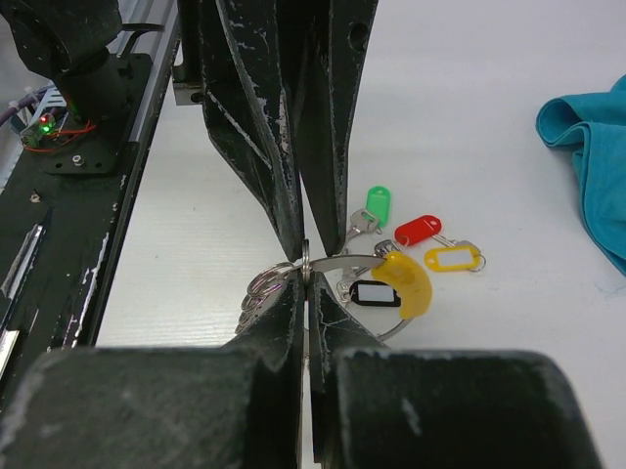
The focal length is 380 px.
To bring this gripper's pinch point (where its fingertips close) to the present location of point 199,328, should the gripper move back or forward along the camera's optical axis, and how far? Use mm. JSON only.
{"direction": "forward", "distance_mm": 153}

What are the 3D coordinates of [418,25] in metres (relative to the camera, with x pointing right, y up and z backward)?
(0.147, 0.294, -0.529)

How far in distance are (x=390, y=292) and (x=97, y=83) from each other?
347 millimetres

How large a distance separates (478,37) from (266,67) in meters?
0.51

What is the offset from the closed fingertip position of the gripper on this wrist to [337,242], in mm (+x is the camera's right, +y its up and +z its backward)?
(12, 14, -1)

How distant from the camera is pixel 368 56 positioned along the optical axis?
0.49 metres

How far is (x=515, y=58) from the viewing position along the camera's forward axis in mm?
492

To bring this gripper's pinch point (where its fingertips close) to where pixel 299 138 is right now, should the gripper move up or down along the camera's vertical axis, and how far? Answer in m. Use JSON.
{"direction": "up", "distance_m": 0.059}

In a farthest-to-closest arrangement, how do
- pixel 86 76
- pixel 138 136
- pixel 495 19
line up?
1. pixel 495 19
2. pixel 138 136
3. pixel 86 76

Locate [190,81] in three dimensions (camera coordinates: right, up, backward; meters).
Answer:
(-0.054, 0.069, -0.168)

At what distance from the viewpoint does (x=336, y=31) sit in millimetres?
127

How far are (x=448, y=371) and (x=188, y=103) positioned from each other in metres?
0.17

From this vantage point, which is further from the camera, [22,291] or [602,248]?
[602,248]

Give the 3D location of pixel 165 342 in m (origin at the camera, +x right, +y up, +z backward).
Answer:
(-0.115, -0.083, -0.297)

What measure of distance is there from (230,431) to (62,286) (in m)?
0.35

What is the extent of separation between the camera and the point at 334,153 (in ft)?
0.46

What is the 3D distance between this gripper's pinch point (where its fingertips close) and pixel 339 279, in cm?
17.7

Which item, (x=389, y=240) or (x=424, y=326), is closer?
(x=424, y=326)

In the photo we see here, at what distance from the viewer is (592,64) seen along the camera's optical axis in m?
0.48

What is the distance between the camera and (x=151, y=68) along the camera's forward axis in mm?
466

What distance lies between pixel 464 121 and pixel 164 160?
1.082 ft

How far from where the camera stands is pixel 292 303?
10.8cm

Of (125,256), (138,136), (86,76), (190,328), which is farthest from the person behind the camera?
(138,136)

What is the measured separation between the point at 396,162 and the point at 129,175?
0.27 metres

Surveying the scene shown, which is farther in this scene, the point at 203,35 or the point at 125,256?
the point at 125,256

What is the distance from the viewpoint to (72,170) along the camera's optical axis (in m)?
0.37

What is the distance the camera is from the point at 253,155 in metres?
0.16
